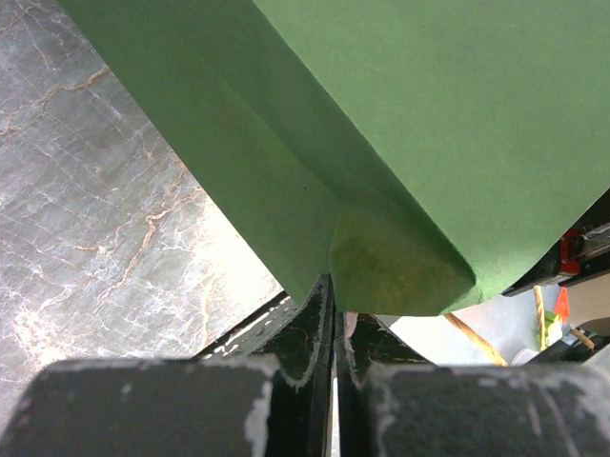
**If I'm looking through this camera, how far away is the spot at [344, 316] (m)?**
Estimated at 0.100m.

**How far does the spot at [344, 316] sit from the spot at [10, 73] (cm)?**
Somewhere around 23.4cm.

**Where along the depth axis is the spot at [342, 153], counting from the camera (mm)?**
About 99mm from the camera.

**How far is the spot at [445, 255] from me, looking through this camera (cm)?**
Somewhere near 9.0cm.

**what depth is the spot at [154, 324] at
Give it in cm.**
Close to 30.5cm.

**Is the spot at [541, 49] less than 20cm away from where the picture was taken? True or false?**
True.

